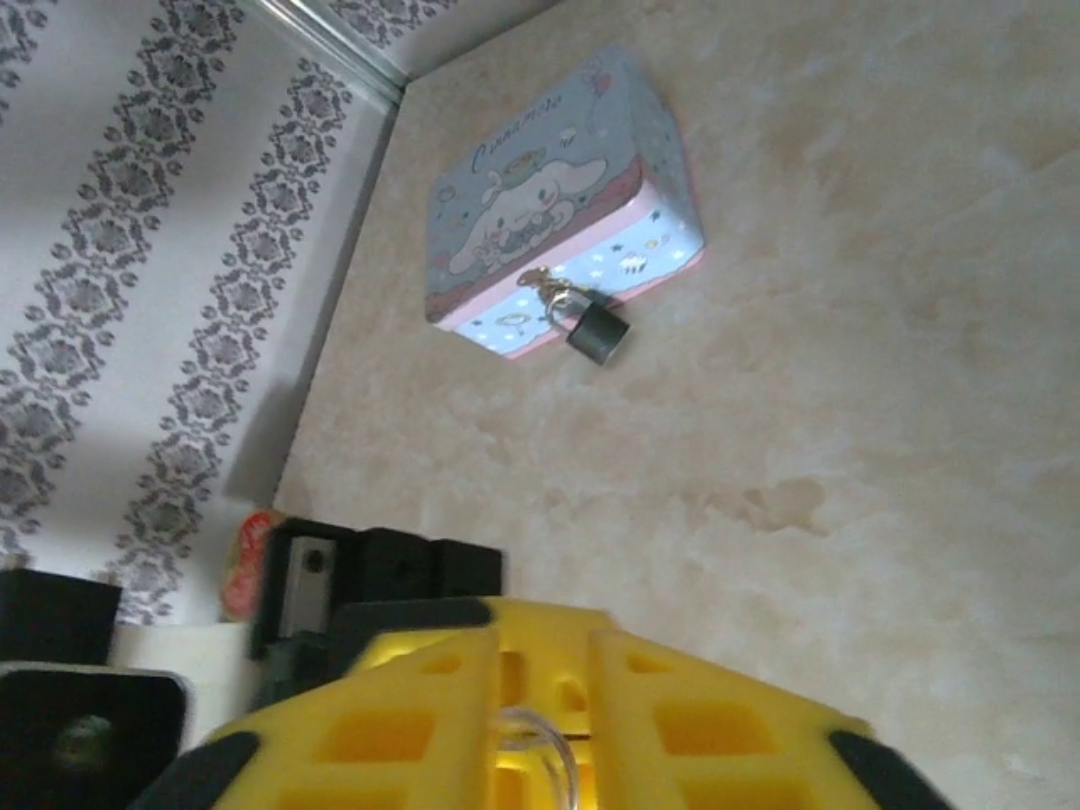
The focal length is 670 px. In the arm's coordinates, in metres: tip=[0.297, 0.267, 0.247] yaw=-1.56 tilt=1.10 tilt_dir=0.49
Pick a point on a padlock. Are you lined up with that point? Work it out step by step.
Padlock: at (594, 329)
Where the gripper would land if lowered vertically: (953, 706)
Offset right in the image ≈ -0.137 m
Offset up in the image ≈ 0.217 m
Image right, in the arm's axes = (cos(yaw), sin(yaw)) = (cos(-1.56), sin(-1.56)) = (0.011, -1.000)
Image up, in the arm's axes = (-sin(yaw), cos(yaw)) = (1.000, 0.011)
Move = offset right * image right + offset up * image up = -0.137 * (0.011, -1.000) + 0.217 * (1.000, 0.011) = (0.215, 0.139) m
Target = tip + move = (0.297, 0.267) + (0.215, 0.139) = (0.512, 0.406) m
Distance to move = sqrt(0.215^2 + 0.139^2) = 0.256 m
Lined up (within 0.02 m)? 0.256 >= 0.02, so no
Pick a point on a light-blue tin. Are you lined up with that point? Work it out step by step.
Light-blue tin: at (540, 188)
Where the gripper would land if lowered vertically: (953, 706)
Offset right in the image ≈ -0.132 m
Offset up in the image ≈ 0.290 m
Image right, in the arm's axes = (cos(yaw), sin(yaw)) = (cos(-1.56), sin(-1.56)) = (0.011, -1.000)
Image up, in the arm's axes = (-sin(yaw), cos(yaw)) = (1.000, 0.011)
Move = offset right * image right + offset up * image up = -0.132 * (0.011, -1.000) + 0.290 * (1.000, 0.011) = (0.289, 0.135) m
Target = tip + move = (0.297, 0.267) + (0.289, 0.135) = (0.586, 0.402) m
Distance to move = sqrt(0.289^2 + 0.135^2) = 0.319 m
Lined up (within 0.02 m)? 0.319 >= 0.02, so no
